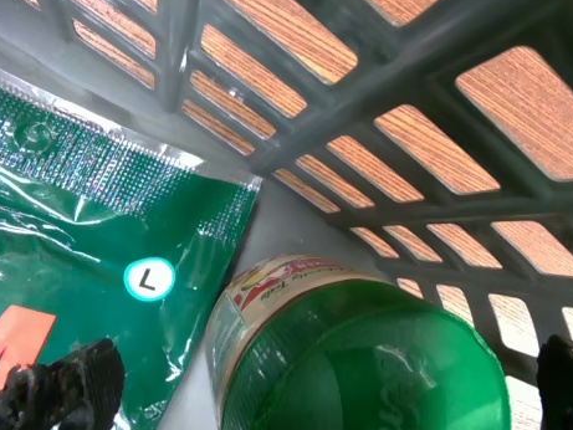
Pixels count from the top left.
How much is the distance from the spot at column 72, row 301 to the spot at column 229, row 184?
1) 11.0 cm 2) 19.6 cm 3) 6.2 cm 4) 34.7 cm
3
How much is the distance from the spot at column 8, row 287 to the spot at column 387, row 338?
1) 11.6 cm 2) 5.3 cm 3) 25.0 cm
1
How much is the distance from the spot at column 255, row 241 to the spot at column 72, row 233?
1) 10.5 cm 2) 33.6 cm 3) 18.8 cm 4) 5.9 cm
4
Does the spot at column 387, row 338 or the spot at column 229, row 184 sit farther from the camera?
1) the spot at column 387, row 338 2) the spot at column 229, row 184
2
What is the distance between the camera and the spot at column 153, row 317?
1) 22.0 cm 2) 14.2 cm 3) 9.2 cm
2
